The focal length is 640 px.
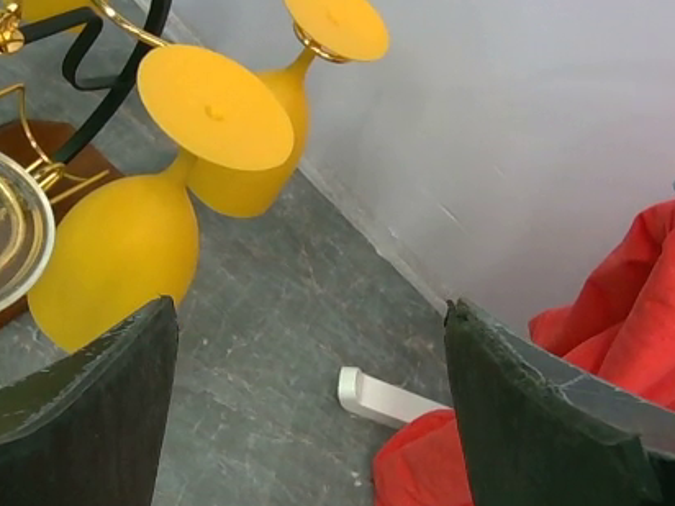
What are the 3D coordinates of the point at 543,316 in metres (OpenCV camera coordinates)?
(0.157, 0.049, 0.496)

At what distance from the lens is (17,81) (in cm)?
55.6

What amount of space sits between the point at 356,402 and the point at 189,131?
0.33 m

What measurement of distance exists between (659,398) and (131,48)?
1.857 ft

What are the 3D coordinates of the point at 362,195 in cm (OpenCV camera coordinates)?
(2.6, -5.9, 65.9)

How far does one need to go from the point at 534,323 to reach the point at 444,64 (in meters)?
0.23

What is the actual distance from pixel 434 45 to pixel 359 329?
0.26 metres

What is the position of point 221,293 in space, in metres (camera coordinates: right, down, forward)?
(-0.099, 0.035, 0.548)

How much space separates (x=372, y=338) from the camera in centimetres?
60.7

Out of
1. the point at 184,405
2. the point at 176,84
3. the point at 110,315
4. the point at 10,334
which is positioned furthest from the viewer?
the point at 184,405

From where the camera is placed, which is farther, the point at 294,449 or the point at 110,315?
the point at 294,449

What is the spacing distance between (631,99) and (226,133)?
339 millimetres

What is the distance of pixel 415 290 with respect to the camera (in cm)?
66.8

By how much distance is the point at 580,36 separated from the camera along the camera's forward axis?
1.562 ft

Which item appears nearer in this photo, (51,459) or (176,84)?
(51,459)

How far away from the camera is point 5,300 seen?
0.18 meters

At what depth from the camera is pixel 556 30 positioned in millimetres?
484

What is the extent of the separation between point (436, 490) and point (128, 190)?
0.30m

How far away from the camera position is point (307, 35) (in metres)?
0.36

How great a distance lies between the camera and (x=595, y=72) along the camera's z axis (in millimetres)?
483

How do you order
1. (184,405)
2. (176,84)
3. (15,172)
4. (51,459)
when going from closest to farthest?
1. (51,459)
2. (15,172)
3. (176,84)
4. (184,405)

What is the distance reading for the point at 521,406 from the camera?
9.6 cm

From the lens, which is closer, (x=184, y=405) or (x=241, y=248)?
(x=184, y=405)
